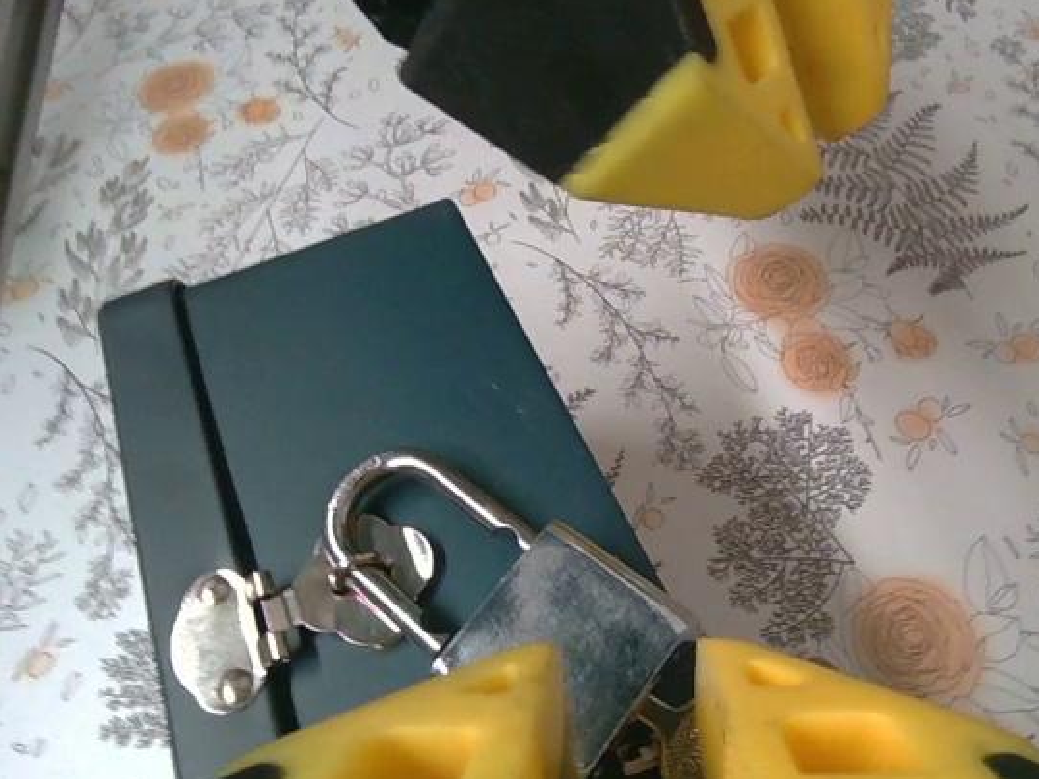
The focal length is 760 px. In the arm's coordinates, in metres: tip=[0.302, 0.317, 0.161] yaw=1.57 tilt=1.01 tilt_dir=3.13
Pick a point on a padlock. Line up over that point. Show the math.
Padlock: pixel (567, 621)
Going straight down, the gripper lands at: (629, 690)
Gap right in the picture ≈ -0.008 m
Gap up in the picture ≈ 0.009 m
Picture right, in the arm's axes = (cos(yaw), sin(yaw)) = (cos(1.57), sin(1.57)) = (0.001, 1.000)
Picture up, in the arm's axes = (-sin(yaw), cos(yaw)) = (-1.000, 0.001)
Move = gap right * picture right + gap up * picture up = -0.008 * (0.001, 1.000) + 0.009 * (-1.000, 0.001) = (-0.009, -0.008) m
New position = tip + move = (0.302, 0.317) + (-0.009, -0.008) = (0.293, 0.309) m
Length of the move = sqrt((-0.009)^2 + (-0.008)^2) = 0.012 m
Lined up to begin with (within 0.02 m)? 0.012 < 0.02, so yes
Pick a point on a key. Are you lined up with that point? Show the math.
Key: pixel (671, 760)
Going straight down, the gripper lands at: (629, 690)
Gap right in the picture ≈ 0.006 m
Gap up in the picture ≈ -0.008 m
Picture right, in the arm's axes = (cos(yaw), sin(yaw)) = (cos(1.57), sin(1.57)) = (0.001, 1.000)
Picture up, in the arm's axes = (-sin(yaw), cos(yaw)) = (-1.000, 0.001)
Move = gap right * picture right + gap up * picture up = 0.006 * (0.001, 1.000) + (-0.008) * (-1.000, 0.001) = (0.008, 0.006) m
New position = tip + move = (0.302, 0.317) + (0.008, 0.006) = (0.310, 0.323) m
Length of the move = sqrt(0.008^2 + 0.006^2) = 0.010 m
Lined up (within 0.02 m)? 0.010 < 0.02, so yes
